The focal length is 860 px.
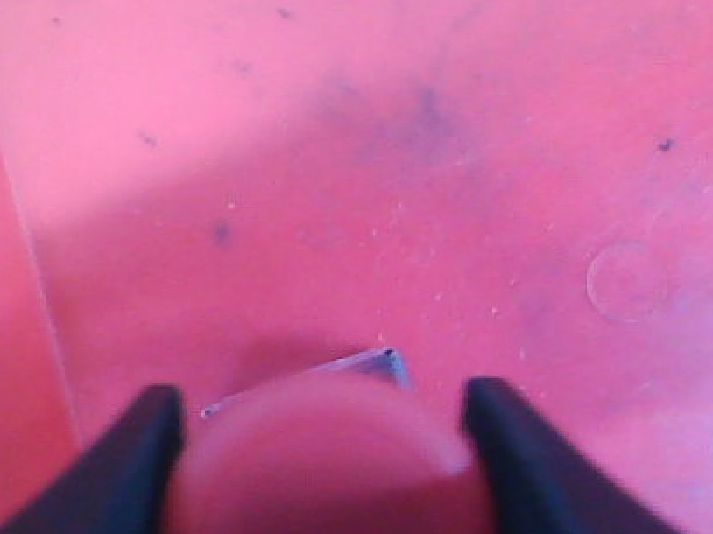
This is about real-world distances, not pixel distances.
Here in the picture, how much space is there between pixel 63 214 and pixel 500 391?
115 mm

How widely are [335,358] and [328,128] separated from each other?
2.01 inches

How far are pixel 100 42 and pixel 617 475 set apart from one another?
0.482 ft

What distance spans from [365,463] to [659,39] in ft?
0.461

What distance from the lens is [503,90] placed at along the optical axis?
0.195 metres

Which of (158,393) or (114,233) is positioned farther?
(114,233)

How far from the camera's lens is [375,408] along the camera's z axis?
0.102 m

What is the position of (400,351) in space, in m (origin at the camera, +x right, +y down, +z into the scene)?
(0.009, 0.018, 0.188)

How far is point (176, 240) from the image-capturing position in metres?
0.189

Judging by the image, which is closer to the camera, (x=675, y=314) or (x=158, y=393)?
(x=158, y=393)

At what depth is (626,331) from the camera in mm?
190

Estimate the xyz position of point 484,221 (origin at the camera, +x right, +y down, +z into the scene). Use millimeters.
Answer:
(28, -10, 191)

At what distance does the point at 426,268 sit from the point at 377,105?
38 mm

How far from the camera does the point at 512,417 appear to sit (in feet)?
0.349

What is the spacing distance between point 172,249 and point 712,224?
4.65 inches

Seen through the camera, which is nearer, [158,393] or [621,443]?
[158,393]

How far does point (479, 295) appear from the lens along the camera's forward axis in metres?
0.189

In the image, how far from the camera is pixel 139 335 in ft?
0.612

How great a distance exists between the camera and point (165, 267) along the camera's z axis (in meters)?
0.188

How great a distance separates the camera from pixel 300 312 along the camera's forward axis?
0.188 metres

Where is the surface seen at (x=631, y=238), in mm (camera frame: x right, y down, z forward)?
(60, -6, 192)
